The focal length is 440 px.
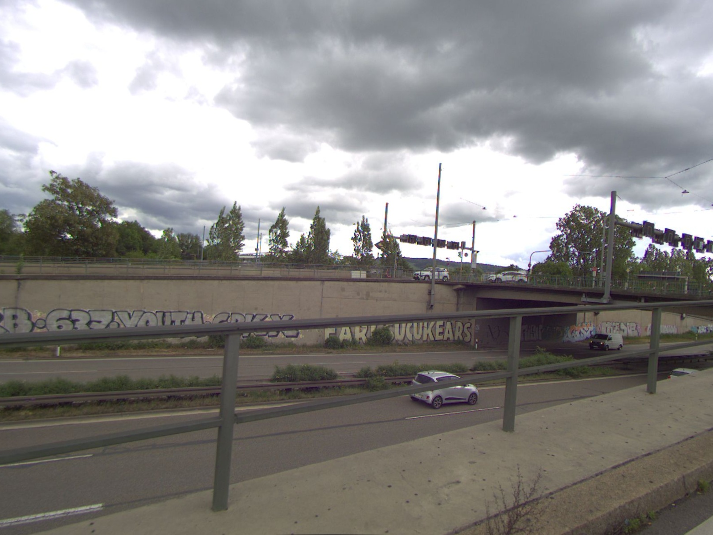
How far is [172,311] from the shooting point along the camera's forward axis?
104 feet

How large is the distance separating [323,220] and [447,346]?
19769mm

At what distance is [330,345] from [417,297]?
12.3 metres

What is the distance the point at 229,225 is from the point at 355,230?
17091 mm

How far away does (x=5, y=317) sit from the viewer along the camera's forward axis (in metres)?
26.0

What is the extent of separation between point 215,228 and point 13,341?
87.3ft

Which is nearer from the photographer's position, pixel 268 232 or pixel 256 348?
pixel 256 348

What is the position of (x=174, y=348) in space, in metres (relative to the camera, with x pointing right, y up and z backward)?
(-12.49, -5.36, -29.46)

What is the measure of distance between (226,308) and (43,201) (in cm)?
1750

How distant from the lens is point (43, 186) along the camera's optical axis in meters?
35.3

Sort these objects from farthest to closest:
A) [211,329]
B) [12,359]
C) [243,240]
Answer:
1. [243,240]
2. [211,329]
3. [12,359]

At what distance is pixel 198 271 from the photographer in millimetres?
32779

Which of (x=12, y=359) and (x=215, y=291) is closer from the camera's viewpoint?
(x=12, y=359)

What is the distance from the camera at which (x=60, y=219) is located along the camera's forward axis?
1347 inches

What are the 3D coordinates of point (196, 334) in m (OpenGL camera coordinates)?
(-12.17, -4.85, -32.63)

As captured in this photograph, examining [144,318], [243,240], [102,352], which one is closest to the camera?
[102,352]

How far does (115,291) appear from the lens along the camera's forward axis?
29469mm

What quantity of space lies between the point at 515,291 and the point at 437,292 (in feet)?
25.3

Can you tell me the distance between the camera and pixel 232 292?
3417cm

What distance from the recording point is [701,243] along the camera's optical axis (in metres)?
48.1

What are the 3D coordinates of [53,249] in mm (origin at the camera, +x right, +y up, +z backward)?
(-25599, 1480, -35725)

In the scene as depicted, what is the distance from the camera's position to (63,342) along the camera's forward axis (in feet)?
90.8

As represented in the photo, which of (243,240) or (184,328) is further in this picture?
(243,240)
